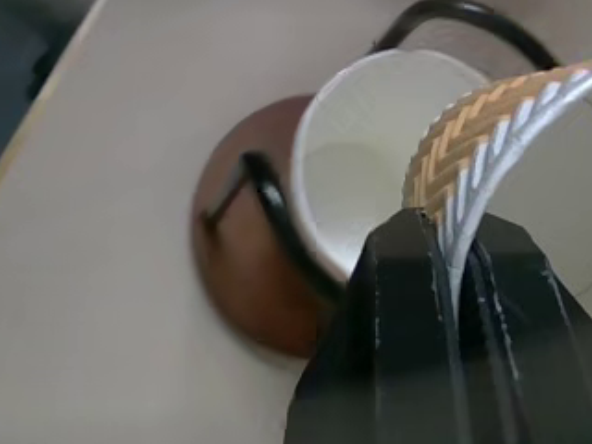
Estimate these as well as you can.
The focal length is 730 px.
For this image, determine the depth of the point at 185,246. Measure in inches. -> ~11.1 inches
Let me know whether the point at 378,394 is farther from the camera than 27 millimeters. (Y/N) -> Y
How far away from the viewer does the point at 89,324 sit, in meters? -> ~0.273 meters
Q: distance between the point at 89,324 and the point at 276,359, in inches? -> ~2.7 inches
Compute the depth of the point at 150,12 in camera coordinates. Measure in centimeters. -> ~29.2 centimeters
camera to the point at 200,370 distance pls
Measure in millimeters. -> ~278 millimeters
